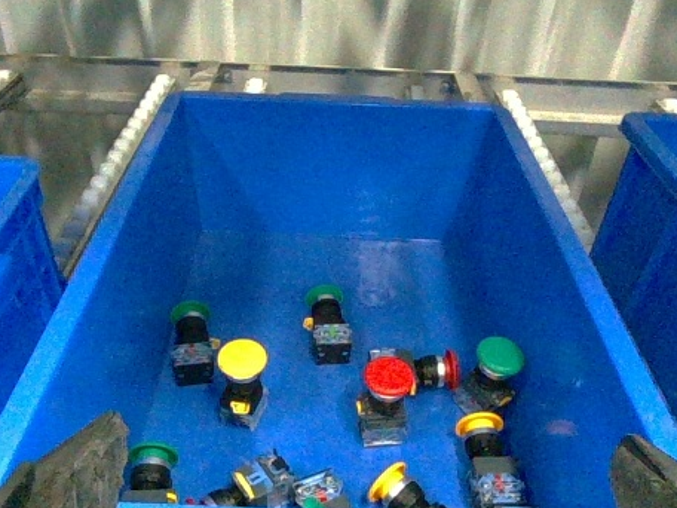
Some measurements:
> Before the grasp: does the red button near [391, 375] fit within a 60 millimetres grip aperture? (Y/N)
Y
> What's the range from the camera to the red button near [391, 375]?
466 millimetres
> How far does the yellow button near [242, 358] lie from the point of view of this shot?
474 millimetres
